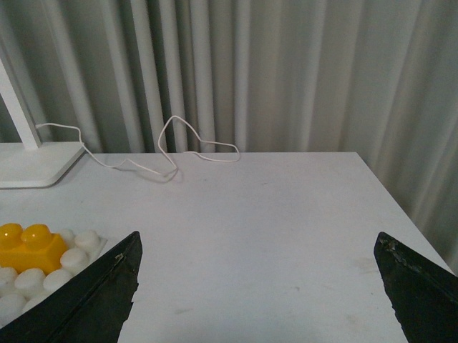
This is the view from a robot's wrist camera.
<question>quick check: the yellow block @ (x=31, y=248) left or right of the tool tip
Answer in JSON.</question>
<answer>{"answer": "left"}</answer>
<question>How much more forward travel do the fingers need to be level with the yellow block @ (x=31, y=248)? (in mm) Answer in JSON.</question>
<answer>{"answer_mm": 140}</answer>
